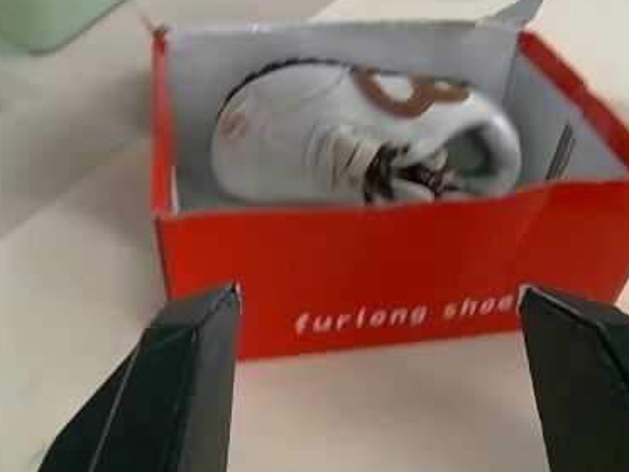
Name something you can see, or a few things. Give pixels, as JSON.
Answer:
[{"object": "shoebox", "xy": [411, 266]}]

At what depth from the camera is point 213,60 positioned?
351 millimetres

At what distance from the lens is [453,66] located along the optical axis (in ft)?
1.235

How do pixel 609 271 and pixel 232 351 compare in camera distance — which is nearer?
pixel 232 351

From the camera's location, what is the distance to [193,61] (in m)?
0.349

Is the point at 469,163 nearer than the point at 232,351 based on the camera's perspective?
No

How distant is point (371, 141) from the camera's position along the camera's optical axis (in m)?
0.309

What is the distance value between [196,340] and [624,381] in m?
0.046

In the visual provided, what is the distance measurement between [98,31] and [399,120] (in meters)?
0.311

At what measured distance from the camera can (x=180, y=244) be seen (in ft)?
0.726

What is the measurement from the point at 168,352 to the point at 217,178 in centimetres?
26.9

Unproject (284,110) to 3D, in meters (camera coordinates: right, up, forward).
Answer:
(-0.014, 0.059, 0.322)

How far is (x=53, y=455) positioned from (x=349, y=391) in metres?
0.205

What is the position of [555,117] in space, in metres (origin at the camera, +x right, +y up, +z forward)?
(0.114, 0.056, 0.319)

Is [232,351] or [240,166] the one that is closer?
[232,351]

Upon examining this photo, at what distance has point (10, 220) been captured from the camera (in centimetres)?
34.8

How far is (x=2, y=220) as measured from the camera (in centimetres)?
34.8

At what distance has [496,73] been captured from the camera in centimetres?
36.9
